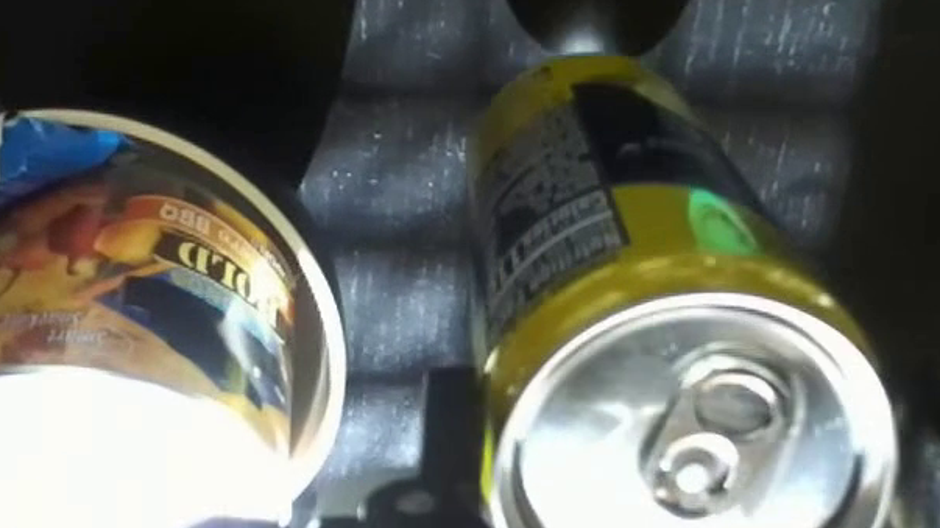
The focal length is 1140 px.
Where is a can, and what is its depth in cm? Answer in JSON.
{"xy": [691, 446], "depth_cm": 15.3}
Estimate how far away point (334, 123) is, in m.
0.295
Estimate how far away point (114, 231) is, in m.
0.230
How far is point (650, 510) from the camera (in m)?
0.157
